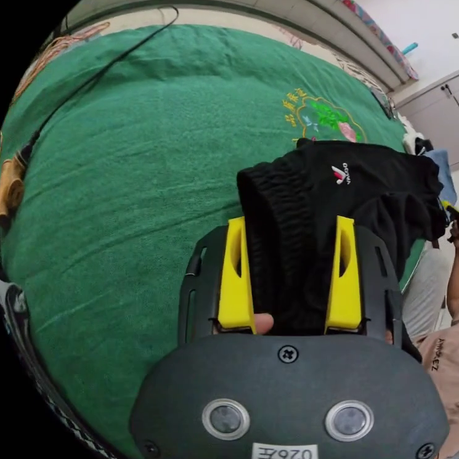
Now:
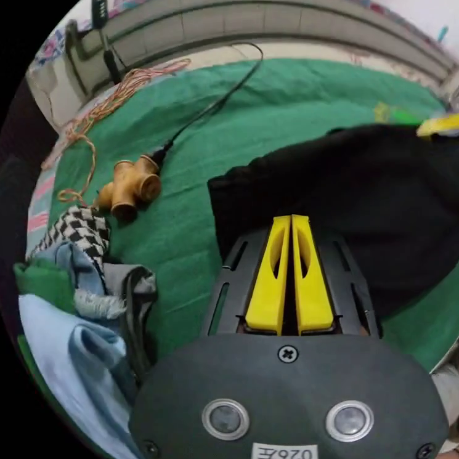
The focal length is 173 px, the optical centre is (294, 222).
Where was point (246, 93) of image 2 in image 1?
[127, 65]
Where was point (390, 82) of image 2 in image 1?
[325, 72]
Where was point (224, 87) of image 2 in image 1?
[108, 57]
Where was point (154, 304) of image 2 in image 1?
moved
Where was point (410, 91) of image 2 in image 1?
[347, 86]
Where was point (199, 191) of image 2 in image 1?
[43, 197]
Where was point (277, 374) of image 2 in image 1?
on the gripper
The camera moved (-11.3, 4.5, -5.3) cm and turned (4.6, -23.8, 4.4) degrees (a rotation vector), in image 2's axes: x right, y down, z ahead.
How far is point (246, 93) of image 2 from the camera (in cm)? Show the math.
Match in image 1: (127, 65)
Lens distortion: too large to triangulate
Depth by eye ≈ 29.5 cm
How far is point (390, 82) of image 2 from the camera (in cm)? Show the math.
Match in image 1: (325, 72)
Lens distortion: too large to triangulate
Depth by eye ≈ 45.2 cm
